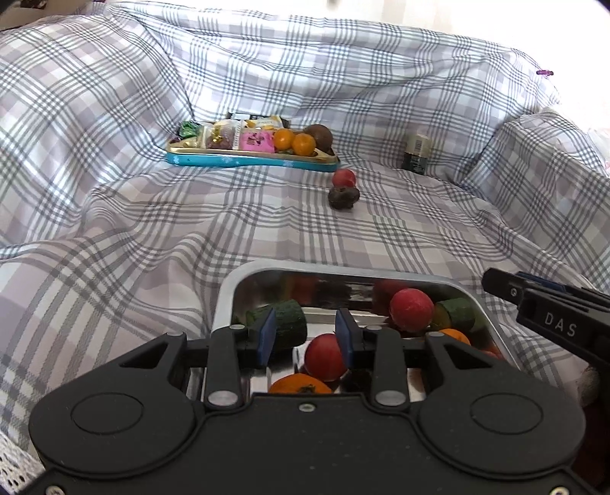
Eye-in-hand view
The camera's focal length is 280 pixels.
Q: What's the camera depth reading for the spot at (416, 142)? Roughly is fine.
A: 56 cm.
Q: Range to the spot at (199, 254)? Roughly is fine.
A: 24 cm.
Q: camera distance: the spot at (456, 40) less than the spot at (78, 201)?
A: Nope.
